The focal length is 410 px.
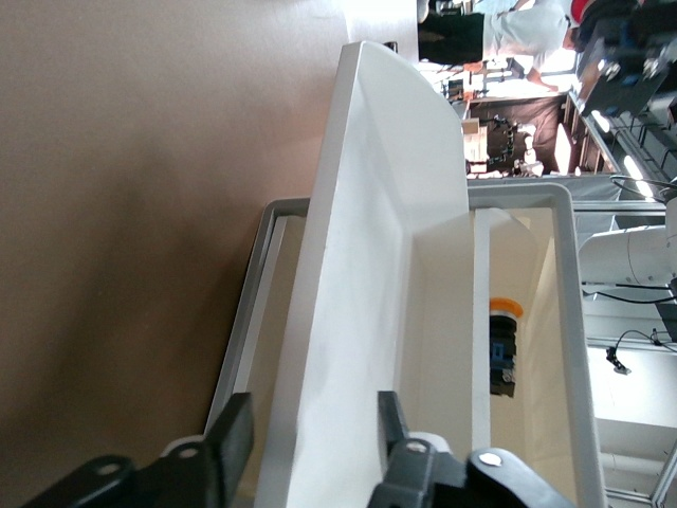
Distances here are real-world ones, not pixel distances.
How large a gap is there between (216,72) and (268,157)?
0.341 ft

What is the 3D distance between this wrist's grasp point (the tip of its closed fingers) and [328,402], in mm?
11

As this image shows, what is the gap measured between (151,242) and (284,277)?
0.147 metres

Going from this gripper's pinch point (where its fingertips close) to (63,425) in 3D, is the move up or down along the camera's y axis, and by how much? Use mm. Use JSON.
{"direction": "down", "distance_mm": 30}

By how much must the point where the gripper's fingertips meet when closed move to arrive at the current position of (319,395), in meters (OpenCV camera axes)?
(0.001, -0.007, 0.003)

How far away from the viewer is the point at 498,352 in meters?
0.336

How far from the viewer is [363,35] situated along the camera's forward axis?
750 mm

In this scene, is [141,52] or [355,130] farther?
[141,52]

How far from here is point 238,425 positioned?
13.8cm

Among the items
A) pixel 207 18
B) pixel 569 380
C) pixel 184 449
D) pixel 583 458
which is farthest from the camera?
pixel 207 18

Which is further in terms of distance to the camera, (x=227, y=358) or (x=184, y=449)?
(x=227, y=358)

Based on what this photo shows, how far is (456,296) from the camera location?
343 mm

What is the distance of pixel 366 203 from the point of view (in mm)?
242

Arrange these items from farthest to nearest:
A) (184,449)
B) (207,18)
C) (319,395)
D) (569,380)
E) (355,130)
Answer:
(207,18) → (569,380) → (355,130) → (319,395) → (184,449)

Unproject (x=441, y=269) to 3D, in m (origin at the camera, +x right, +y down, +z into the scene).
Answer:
(0.088, 0.009, 0.360)

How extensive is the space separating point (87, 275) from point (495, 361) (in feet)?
0.979

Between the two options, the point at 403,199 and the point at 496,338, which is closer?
the point at 403,199

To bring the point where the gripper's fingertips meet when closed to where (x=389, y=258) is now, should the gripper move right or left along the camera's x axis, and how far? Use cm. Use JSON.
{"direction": "right", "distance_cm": 4.3}

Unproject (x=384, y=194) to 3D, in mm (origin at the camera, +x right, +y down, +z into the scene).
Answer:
(28, -43, 272)

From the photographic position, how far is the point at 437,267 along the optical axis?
0.362 meters

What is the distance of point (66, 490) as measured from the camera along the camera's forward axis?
0.098m

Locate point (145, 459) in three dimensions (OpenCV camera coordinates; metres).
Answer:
(-0.135, 0.138, 0.279)

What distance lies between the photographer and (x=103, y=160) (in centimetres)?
24.3

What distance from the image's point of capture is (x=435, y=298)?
35.4 centimetres

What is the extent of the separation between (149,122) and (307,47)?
306 millimetres

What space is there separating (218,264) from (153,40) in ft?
0.565

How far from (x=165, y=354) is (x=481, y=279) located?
9.80 inches
